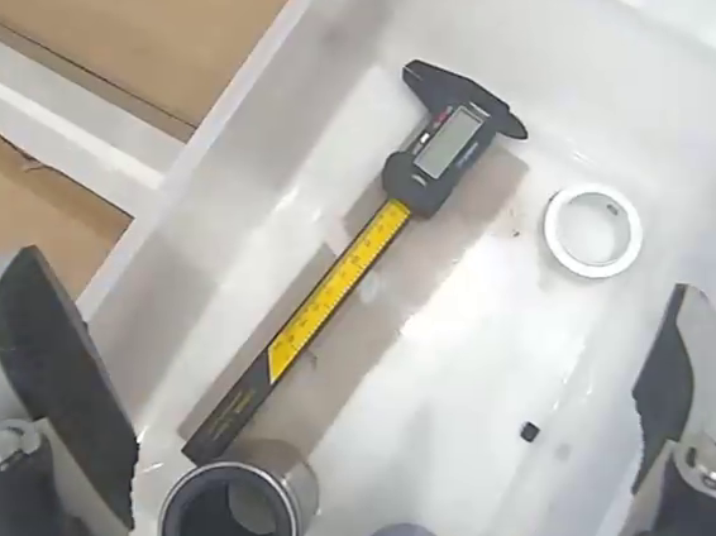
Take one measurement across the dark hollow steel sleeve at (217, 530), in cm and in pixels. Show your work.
Real size: about 5.2 cm
Endpoints: (159, 529), (305, 532)
Size in pixels = sqrt((305 - 159)^2 + (532 - 529)^2) = 146 px
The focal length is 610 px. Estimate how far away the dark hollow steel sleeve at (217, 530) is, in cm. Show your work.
Distance = focal length * real size / size in pixels = 610 * 5.2 / 146 = 21.7 cm
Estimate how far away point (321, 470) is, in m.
0.285
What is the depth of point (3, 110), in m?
0.330
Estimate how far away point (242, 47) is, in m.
0.336
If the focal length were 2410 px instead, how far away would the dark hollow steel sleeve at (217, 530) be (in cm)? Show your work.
Distance = focal length * real size / size in pixels = 2410 * 5.2 / 146 = 85.8 cm
